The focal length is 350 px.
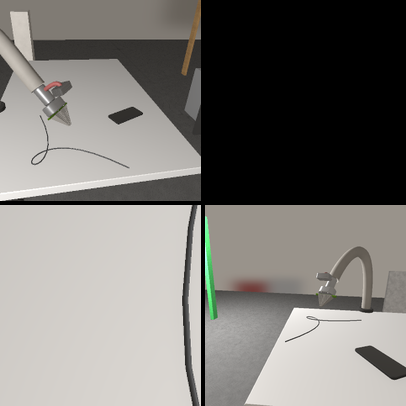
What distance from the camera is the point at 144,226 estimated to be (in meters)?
0.258

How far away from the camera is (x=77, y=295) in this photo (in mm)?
246

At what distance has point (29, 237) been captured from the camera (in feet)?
0.907

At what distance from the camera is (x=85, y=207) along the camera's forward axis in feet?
0.911
